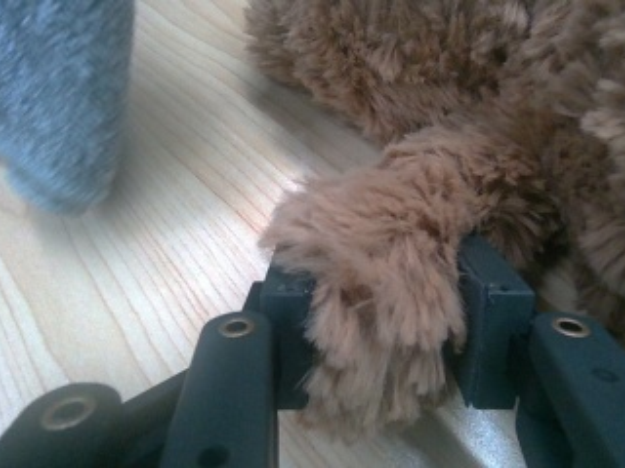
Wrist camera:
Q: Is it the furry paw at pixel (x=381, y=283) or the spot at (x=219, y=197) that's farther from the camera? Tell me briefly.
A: Farther: the spot at (x=219, y=197)
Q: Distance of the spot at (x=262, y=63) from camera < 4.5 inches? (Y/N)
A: N.
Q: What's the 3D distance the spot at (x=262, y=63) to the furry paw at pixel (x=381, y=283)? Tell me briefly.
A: Roughly 5.6 inches in a straight line.
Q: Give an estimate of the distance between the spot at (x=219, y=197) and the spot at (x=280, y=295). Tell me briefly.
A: 3.2 inches
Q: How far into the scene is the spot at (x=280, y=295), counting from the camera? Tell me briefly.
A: 2.9 inches.
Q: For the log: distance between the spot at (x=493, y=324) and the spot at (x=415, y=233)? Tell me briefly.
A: Around 0.9 inches.
